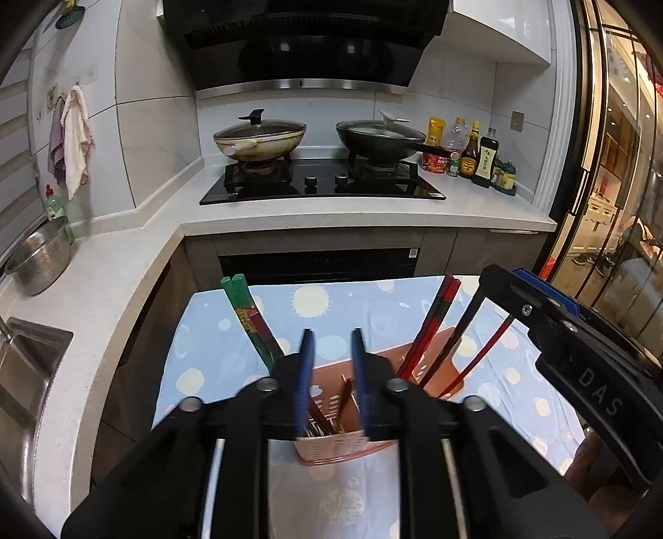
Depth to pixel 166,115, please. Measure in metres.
0.617 m

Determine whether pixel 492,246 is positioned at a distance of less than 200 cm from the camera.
Yes

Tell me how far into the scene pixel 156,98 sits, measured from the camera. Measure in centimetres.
52.5 cm

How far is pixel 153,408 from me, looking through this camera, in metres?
0.371 m

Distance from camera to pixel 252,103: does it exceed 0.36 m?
Yes

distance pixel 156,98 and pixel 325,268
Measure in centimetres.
79.4 cm

